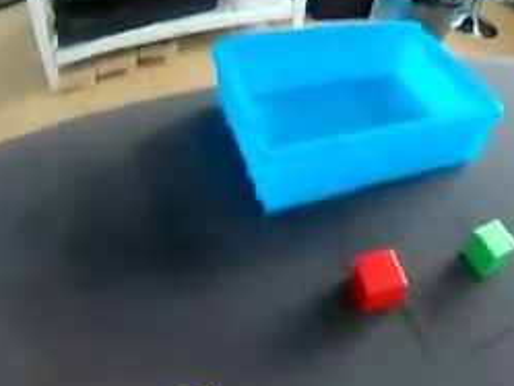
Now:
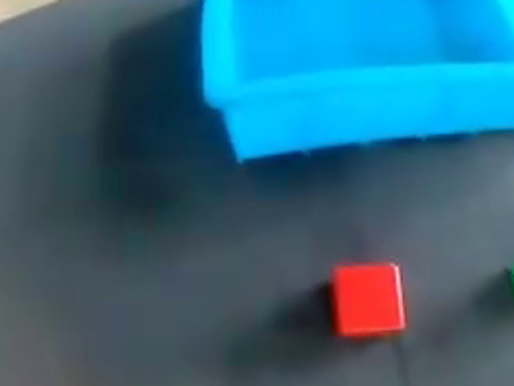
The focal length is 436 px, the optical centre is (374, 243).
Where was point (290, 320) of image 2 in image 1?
[323, 307]
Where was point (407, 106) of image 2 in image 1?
[372, 157]
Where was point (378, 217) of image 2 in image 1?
[367, 236]
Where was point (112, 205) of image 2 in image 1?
[170, 257]
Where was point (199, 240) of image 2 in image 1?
[246, 269]
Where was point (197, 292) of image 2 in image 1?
[254, 303]
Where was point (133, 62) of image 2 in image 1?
[157, 160]
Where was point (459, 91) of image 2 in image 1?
[402, 142]
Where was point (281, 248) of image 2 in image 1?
[308, 265]
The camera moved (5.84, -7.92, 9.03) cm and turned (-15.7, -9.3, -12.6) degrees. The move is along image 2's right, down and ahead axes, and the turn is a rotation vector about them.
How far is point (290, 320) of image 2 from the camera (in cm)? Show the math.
In image 1: (323, 307)
Lens distortion: small
Corrected for the turn = (323, 307) rotated by (15.7, 9.3, 12.6) degrees = (394, 183)
Disparity in y = 183 - 320 = -137 px
Pixels from centre = 183 - 243 = -60 px
Depth = (focal length * move down - pixels from centre * move ahead) / disparity = (436 * (-7.92) - (-60) * 9.03) / (-137) = (-3453.12 - (-541.8)) / (-137) = -2911.32 / (-137) = 21.3 cm
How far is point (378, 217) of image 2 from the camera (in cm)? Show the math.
In image 1: (367, 236)
Lens distortion: small
Corrected for the turn = (367, 236) rotated by (15.7, 9.3, 12.6) degrees = (455, 119)
Disparity in y = 119 - 217 = -98 px
Pixels from centre = 119 - 243 = -124 px
Depth = (focal length * move down - pixels from centre * move ahead) / disparity = (436 * (-7.92) - (-124) * 9.03) / (-98) = (-3453.12 - (-1119.72)) / (-98) = -2333.4 / (-98) = 23.8 cm
